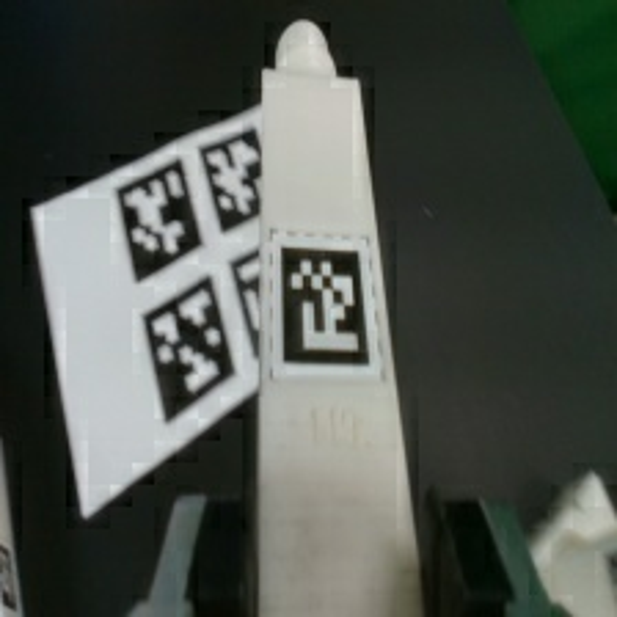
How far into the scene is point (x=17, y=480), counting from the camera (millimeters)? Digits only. 252
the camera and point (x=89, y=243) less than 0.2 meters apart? No
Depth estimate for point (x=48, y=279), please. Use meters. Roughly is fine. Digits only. 0.29
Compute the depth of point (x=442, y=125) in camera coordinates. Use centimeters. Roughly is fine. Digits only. 39
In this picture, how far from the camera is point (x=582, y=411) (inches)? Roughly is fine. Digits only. 13
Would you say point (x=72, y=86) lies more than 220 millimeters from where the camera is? Yes
